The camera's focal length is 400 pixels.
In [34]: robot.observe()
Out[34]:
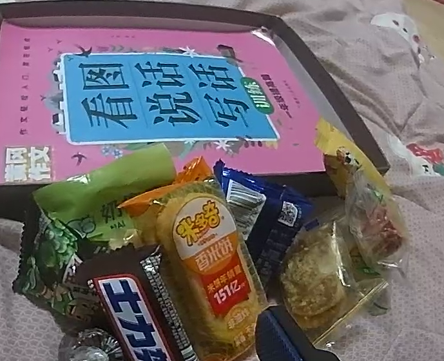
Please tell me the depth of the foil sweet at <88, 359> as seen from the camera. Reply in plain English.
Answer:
Roughly 150 millimeters from the viewpoint.
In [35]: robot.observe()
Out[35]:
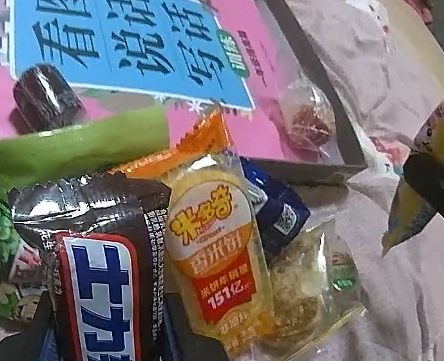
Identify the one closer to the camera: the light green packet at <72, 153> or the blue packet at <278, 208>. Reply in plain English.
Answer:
The light green packet is in front.
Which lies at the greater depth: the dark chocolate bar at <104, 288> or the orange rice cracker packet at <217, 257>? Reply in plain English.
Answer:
The orange rice cracker packet is deeper.
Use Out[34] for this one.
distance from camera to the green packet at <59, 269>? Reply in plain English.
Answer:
It's 175 millimeters away.
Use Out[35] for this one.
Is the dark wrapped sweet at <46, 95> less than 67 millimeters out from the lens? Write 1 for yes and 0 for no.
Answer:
0
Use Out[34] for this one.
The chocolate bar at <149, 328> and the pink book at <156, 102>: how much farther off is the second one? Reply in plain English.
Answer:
The gap is 143 millimeters.
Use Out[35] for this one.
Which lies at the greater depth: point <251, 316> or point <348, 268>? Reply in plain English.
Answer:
My answer is point <348, 268>.
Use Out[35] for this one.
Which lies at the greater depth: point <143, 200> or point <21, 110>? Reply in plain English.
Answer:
The farther one is point <21, 110>.
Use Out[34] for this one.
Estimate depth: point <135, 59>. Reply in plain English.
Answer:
It's about 339 millimeters away.
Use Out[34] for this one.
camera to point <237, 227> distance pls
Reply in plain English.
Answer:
I'd estimate 199 millimeters.
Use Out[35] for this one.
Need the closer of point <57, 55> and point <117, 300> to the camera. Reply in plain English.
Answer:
Point <117, 300> is closest.
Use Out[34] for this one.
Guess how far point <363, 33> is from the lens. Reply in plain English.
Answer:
Approximately 504 millimeters.
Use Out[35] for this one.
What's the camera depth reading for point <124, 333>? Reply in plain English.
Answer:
Close to 96 millimeters.
